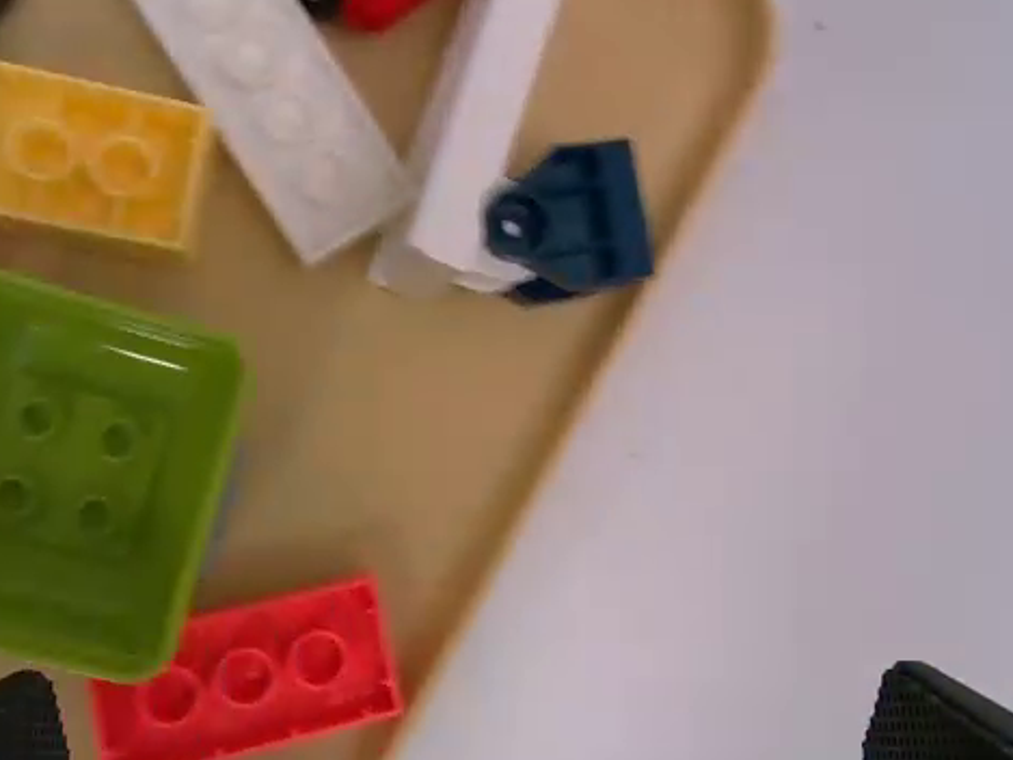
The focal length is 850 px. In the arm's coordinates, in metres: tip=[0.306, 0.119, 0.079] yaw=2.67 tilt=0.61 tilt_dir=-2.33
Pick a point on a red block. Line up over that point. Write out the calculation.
Red block: at (249, 679)
Spot straight below the gripper: (385, 617)
Error right in the picture ≈ -0.029 m
Error up in the picture ≈ -0.013 m
Picture right, in the arm's axes = (cos(yaw), sin(yaw)) = (cos(2.67), sin(2.67)) = (-0.891, 0.454)
Picture up, in the arm's axes = (-sin(yaw), cos(yaw)) = (-0.454, -0.891)
Move = error right * picture right + error up * picture up = -0.029 * (-0.891, 0.454) + (-0.013) * (-0.454, -0.891) = (0.032, -0.002) m
New position = tip + move = (0.306, 0.119) + (0.032, -0.002) = (0.338, 0.117) m
Distance to move = sqrt(0.032^2 + (-0.002)^2) = 0.032 m
Lined up to begin with (within 0.02 m)? 0.032 >= 0.02, so no
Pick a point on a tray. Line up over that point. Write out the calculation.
Tray: at (350, 381)
Spot straight below the gripper: (385, 617)
Error right in the picture ≈ -0.007 m
Error up in the picture ≈ 0.056 m
Picture right, in the arm's axes = (cos(yaw), sin(yaw)) = (cos(2.67), sin(2.67)) = (-0.891, 0.454)
Picture up, in the arm's axes = (-sin(yaw), cos(yaw)) = (-0.454, -0.891)
Move = error right * picture right + error up * picture up = -0.007 * (-0.891, 0.454) + 0.056 * (-0.454, -0.891) = (-0.019, -0.053) m
New position = tip + move = (0.306, 0.119) + (-0.019, -0.053) = (0.287, 0.066) m
Distance to move = sqrt((-0.019)^2 + (-0.053)^2) = 0.056 m
Lined up to begin with (within 0.02 m)? 0.056 >= 0.02, so no
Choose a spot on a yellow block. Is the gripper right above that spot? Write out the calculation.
Yellow block: at (80, 156)
Spot straight below the gripper: (385, 617)
Error right in the picture ≈ -0.066 m
Error up in the picture ≈ 0.098 m
Picture right, in the arm's axes = (cos(yaw), sin(yaw)) = (cos(2.67), sin(2.67)) = (-0.891, 0.454)
Picture up, in the arm's axes = (-sin(yaw), cos(yaw)) = (-0.454, -0.891)
Move = error right * picture right + error up * picture up = -0.066 * (-0.891, 0.454) + 0.098 * (-0.454, -0.891) = (0.014, -0.117) m
New position = tip + move = (0.306, 0.119) + (0.014, -0.117) = (0.320, 0.002) m
Distance to move = sqrt(0.014^2 + (-0.117)^2) = 0.118 m
Lined up (within 0.02 m)? 0.118 >= 0.02, so no
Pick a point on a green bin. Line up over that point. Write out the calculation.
Green bin: at (16, 467)
Spot straight below the gripper: (385, 617)
Error right in the picture ≈ -0.073 m
Error up in the picture ≈ 0.033 m
Picture right, in the arm's axes = (cos(yaw), sin(yaw)) = (cos(2.67), sin(2.67)) = (-0.891, 0.454)
Picture up, in the arm's axes = (-sin(yaw), cos(yaw)) = (-0.454, -0.891)
Move = error right * picture right + error up * picture up = -0.073 * (-0.891, 0.454) + 0.033 * (-0.454, -0.891) = (0.050, -0.063) m
New position = tip + move = (0.306, 0.119) + (0.050, -0.063) = (0.356, 0.056) m
Distance to move = sqrt(0.050^2 + (-0.063)^2) = 0.080 m
Lined up to begin with (within 0.02 m)? 0.080 >= 0.02, so no
